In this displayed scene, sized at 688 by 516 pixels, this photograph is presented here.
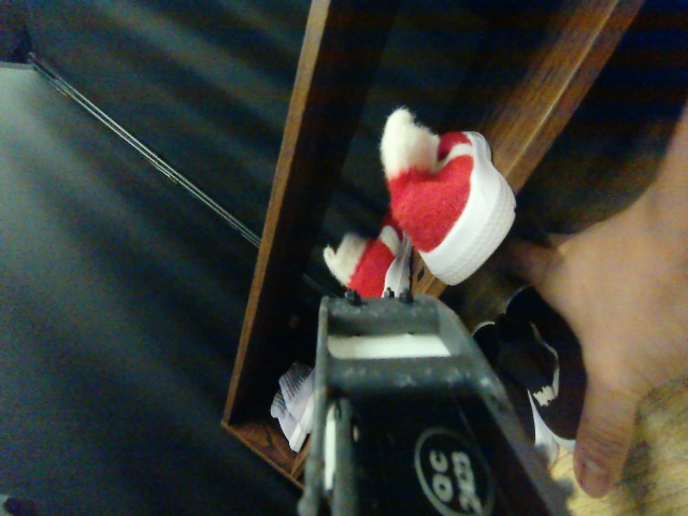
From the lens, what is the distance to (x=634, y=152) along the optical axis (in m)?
0.22
